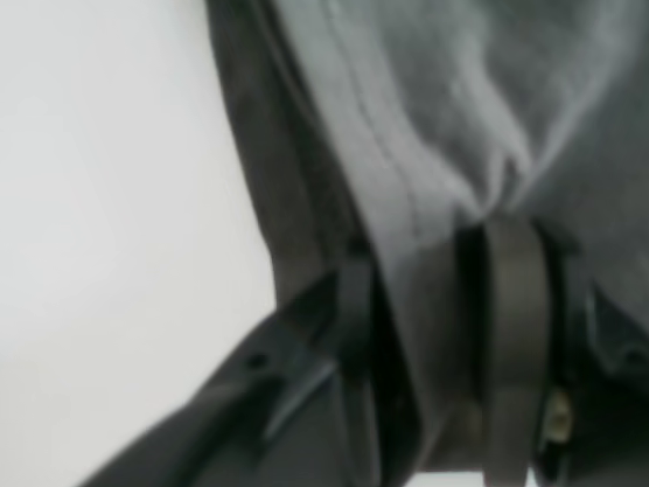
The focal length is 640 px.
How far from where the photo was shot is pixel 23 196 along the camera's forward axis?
141 mm

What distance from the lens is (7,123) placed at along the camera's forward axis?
0.142 meters

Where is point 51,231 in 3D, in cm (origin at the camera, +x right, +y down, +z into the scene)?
(-5.2, -0.2, 14.0)

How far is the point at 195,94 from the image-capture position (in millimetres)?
132

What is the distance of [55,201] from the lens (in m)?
0.140

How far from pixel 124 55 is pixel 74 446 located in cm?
7.9

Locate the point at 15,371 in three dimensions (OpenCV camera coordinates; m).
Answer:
(-0.061, 0.027, 0.143)

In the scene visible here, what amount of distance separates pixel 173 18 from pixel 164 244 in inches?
1.70

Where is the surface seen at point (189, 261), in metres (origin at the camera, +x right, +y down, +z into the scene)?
(-0.025, 0.004, 0.134)

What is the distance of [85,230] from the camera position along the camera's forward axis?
0.139 meters

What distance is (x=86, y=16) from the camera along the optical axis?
5.40 inches

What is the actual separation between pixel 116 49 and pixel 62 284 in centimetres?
4.7

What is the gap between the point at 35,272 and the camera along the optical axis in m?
0.141

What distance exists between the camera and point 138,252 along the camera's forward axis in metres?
0.136

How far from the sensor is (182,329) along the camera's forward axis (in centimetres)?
13.5
